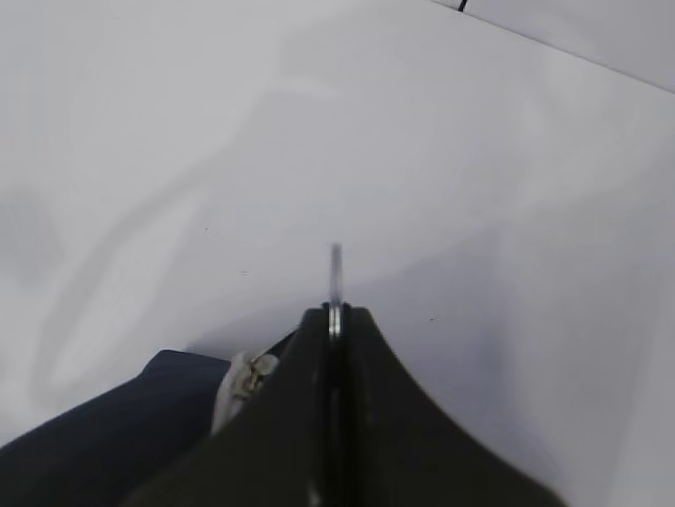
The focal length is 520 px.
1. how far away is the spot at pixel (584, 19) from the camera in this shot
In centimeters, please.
About 35 centimeters.
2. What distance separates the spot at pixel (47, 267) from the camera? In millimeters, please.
About 308 millimeters.
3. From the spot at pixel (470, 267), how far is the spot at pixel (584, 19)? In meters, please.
About 0.19 meters.
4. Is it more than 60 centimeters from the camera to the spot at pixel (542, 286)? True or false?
False.
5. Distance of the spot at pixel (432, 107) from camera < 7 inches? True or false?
False.
